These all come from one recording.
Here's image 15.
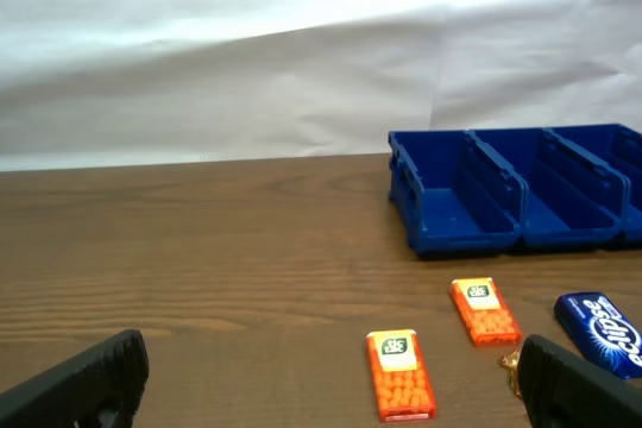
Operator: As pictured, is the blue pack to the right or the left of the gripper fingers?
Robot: right
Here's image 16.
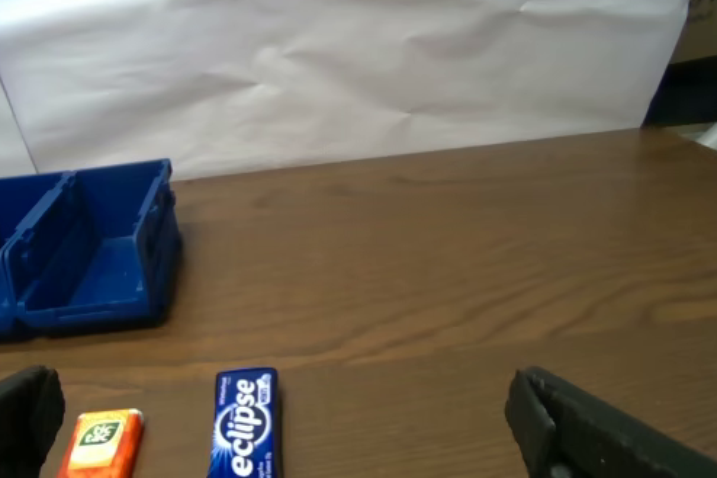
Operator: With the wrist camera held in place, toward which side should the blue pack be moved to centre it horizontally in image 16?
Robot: right
